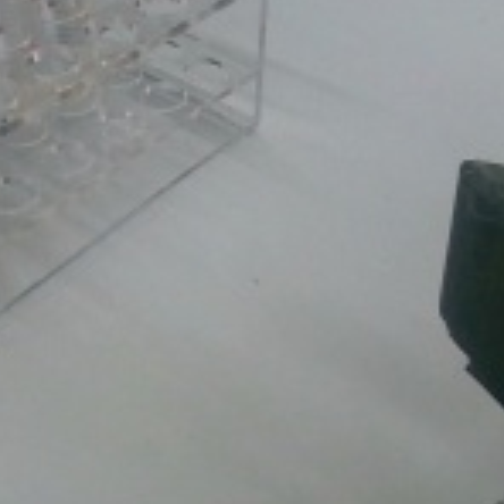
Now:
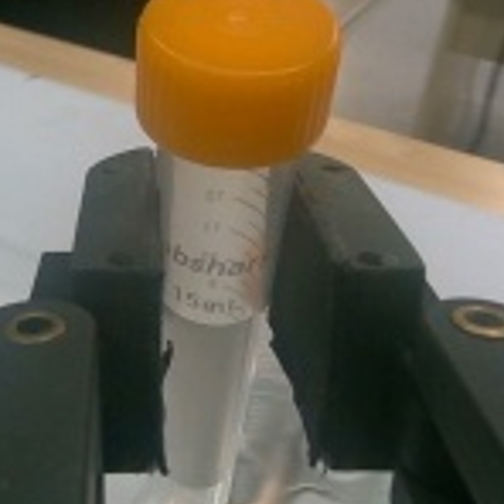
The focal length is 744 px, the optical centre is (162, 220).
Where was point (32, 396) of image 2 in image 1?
on the gripper
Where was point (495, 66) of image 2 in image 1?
out of view
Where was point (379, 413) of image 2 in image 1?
on the gripper
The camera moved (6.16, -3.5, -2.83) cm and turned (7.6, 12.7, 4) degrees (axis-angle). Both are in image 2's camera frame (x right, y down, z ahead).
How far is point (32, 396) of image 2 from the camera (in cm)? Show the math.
In image 1: it moves with the camera, so can't triangulate
Estimated depth: about 6.3 cm
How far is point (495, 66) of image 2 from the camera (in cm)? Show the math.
In image 1: out of view, so can't triangulate
Estimated depth: about 147.9 cm
